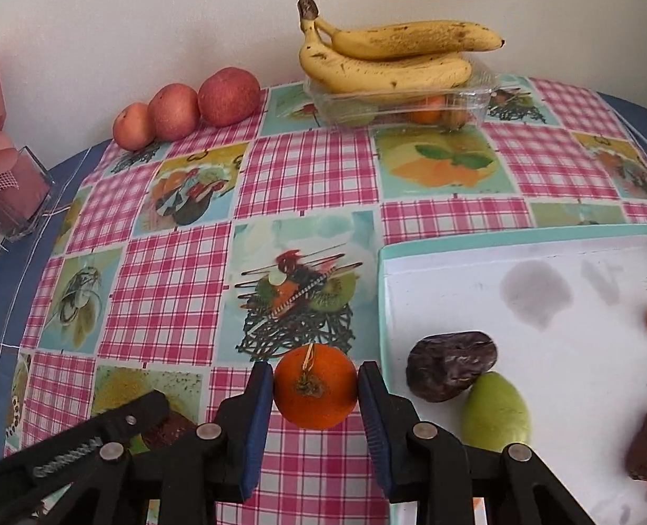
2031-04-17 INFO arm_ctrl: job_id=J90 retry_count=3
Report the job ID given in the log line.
J90
Which is nearer to the camera, would you say: point x=476, y=234 or the dark brown fruit at x=451, y=366?
dark brown fruit at x=451, y=366
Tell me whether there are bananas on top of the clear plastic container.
Yes, bananas are resting on top of the clear container.
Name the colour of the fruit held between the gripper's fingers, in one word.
Orange
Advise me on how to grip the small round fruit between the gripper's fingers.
Gently, without squeezing hard enough to bruise it.
